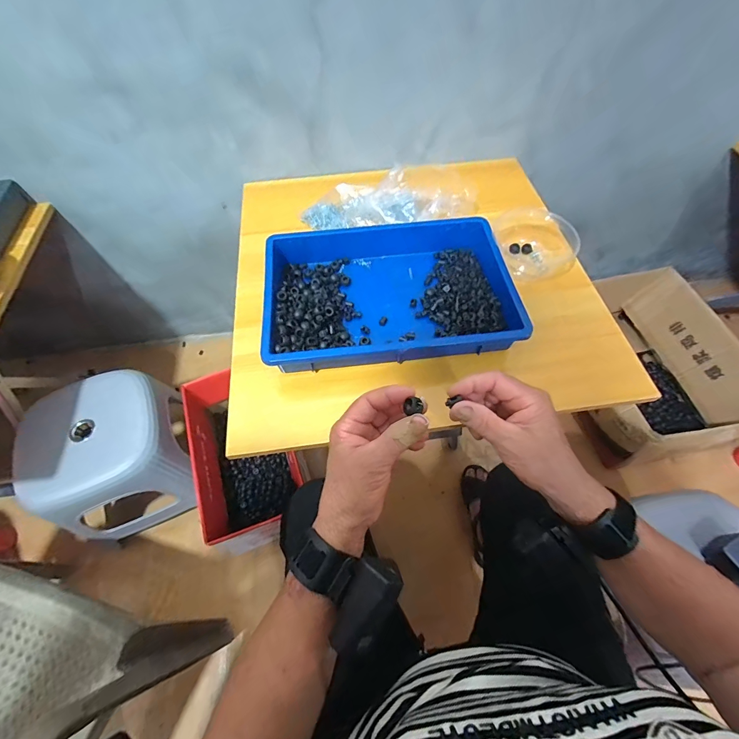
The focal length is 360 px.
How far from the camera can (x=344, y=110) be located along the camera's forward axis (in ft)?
2.208

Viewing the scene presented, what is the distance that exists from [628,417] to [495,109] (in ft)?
2.365

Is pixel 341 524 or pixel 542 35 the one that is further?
pixel 542 35

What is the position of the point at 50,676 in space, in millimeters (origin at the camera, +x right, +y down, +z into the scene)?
(-467, 449, 524)

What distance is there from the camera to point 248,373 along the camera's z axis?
534 millimetres

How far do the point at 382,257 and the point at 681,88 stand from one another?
2.416ft

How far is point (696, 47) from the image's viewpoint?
2.193ft

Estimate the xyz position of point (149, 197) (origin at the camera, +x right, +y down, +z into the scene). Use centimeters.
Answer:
(-45.6, -35.6, 74.3)

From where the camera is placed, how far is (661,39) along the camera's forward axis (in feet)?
2.162

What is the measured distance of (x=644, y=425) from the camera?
2.598 feet

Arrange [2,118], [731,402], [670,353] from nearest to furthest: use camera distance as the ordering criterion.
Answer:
[2,118] < [731,402] < [670,353]

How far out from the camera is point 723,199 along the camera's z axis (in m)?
0.969

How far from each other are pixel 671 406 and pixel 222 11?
51.68 inches

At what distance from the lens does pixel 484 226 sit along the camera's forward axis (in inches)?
23.25

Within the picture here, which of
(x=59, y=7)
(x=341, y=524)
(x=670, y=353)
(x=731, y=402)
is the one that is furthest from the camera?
(x=670, y=353)

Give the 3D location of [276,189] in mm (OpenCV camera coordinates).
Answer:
(-194, -376, 748)

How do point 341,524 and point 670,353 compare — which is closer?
point 341,524

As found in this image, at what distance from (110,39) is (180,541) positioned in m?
0.996

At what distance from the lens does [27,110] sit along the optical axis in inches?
23.68

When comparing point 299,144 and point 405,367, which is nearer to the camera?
point 405,367

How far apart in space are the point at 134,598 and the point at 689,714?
1030 millimetres

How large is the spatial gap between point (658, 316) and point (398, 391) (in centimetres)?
109.5

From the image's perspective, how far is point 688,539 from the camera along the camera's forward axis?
1.957ft
